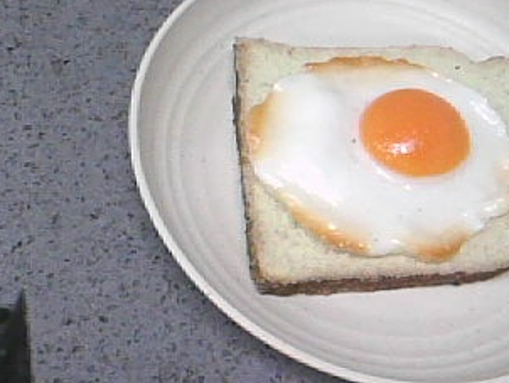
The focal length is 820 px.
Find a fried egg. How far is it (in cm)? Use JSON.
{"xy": [391, 159], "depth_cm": 30.2}
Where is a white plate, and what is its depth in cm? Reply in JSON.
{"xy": [467, 336], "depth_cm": 29.2}
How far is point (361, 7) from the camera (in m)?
0.370
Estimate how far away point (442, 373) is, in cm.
27.6
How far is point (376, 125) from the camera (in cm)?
30.9
